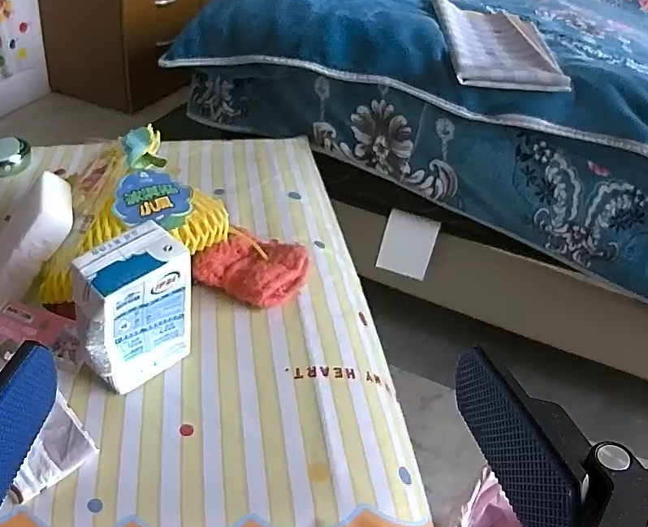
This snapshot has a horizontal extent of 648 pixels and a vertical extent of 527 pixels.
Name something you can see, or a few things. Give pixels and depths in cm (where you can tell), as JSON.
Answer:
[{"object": "yellow foam fruit net", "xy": [163, 214]}, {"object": "milk carton", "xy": [134, 313], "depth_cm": 29.0}]

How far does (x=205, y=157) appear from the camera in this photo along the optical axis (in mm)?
571

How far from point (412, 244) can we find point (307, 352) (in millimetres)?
421

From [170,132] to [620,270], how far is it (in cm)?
126.8

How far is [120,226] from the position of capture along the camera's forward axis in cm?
35.6

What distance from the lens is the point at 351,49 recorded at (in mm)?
581

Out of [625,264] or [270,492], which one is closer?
[270,492]

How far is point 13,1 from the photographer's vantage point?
126.3cm

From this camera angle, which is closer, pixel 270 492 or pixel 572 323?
pixel 270 492

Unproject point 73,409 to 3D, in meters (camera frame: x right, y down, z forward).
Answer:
(-0.168, 0.106, 0.306)

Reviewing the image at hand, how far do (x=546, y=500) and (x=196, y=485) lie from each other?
0.842ft

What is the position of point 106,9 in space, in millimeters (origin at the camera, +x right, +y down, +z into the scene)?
(-651, -775, 1287)

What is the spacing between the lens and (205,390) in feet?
1.109

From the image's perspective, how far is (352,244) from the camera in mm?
818

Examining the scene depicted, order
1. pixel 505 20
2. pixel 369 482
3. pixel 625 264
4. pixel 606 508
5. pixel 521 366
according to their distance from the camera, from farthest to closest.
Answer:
pixel 521 366
pixel 505 20
pixel 625 264
pixel 369 482
pixel 606 508

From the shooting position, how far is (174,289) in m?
0.301

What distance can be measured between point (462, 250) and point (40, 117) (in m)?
1.443

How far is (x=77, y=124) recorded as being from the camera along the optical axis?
143.1 cm
